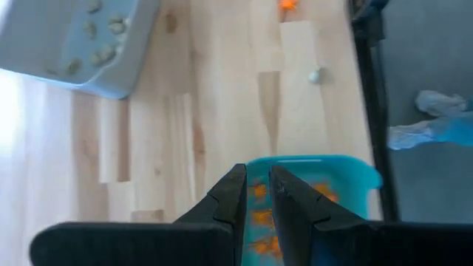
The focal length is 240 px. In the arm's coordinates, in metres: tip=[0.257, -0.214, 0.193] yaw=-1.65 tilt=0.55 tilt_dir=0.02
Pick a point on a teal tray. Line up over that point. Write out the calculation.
Teal tray: pixel (341, 171)
Where the gripper would land: (257, 180)
Gap right in the picture ≈ 0.093 m
Gap up in the picture ≈ 0.009 m
Picture right, in the arm's axes = (cos(yaw), sin(yaw)) = (cos(-1.65), sin(-1.65)) = (-0.079, -0.997)
Picture up, in the arm's axes = (-sin(yaw), cos(yaw)) = (0.997, -0.079)
Move = gap right × picture right + gap up × picture up = 0.093 × (-0.079, -0.997) + 0.009 × (0.997, -0.079) = (0.002, -0.093) m
Target = tip + move = (0.257, -0.214) + (0.002, -0.093) = (0.259, -0.307) m
Distance to move = √(0.002² + (-0.093)²) = 0.093 m
Already lined up (within 0.02 m)? 0.093 ≥ 0.02, so no
